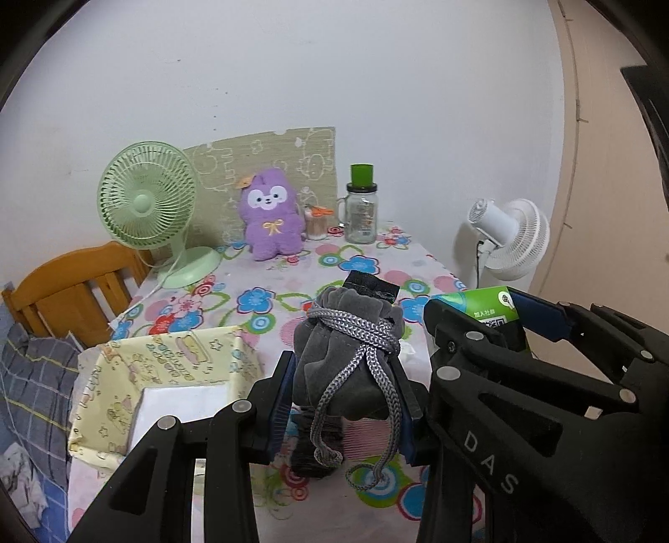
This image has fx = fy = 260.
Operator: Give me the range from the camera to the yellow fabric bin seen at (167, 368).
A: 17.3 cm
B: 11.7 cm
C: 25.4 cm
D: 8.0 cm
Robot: C
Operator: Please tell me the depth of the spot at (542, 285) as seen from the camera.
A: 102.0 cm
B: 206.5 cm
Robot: A
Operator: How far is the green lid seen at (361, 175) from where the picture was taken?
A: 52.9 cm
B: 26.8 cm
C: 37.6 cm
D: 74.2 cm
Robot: A
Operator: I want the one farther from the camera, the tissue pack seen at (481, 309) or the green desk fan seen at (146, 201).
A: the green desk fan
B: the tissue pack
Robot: A
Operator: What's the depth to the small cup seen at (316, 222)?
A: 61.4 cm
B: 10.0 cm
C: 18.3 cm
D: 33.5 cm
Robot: A
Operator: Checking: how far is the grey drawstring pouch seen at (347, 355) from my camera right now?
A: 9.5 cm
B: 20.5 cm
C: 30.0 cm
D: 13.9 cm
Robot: A
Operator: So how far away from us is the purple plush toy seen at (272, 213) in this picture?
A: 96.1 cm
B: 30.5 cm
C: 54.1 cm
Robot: C
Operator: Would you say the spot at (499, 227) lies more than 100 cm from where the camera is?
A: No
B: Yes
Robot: A
